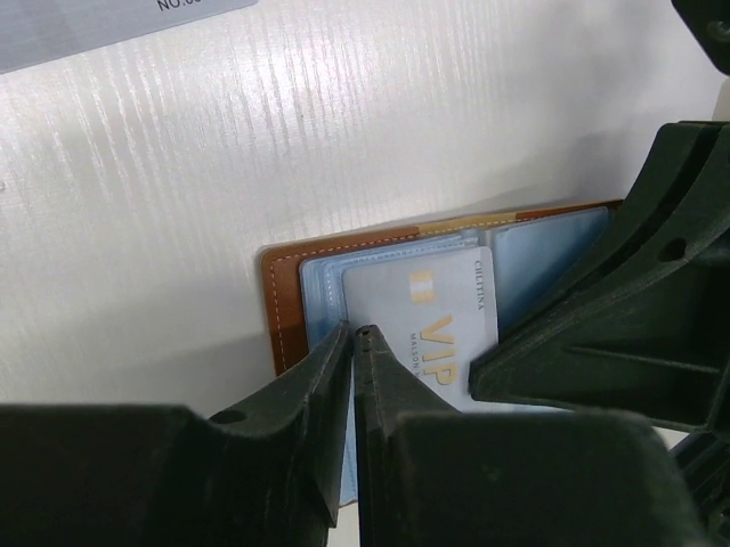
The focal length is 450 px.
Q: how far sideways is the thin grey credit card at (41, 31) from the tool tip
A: 0.070 m left, approximately.
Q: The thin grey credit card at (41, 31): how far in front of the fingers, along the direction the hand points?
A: 0.030 m from the fingertips.
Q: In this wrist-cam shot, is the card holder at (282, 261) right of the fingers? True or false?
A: false
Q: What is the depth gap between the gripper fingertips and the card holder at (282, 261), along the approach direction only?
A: Estimated 0.016 m.
